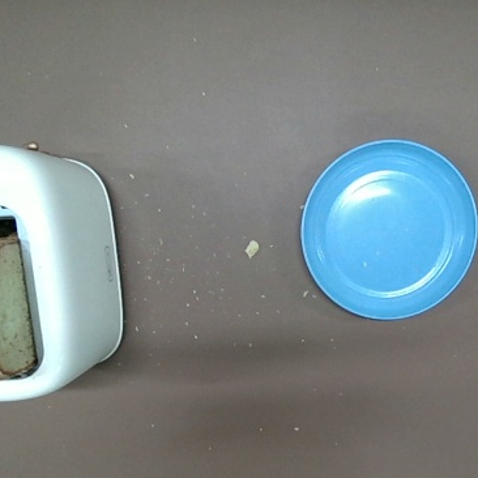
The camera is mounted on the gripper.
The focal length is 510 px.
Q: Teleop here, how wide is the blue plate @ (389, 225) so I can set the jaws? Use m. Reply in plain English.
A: Width-wise, the blue plate @ (389, 225) comes in at 0.198 m.
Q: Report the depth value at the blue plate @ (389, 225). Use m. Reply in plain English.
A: Looking through the camera, the blue plate @ (389, 225) is about 0.578 m away.
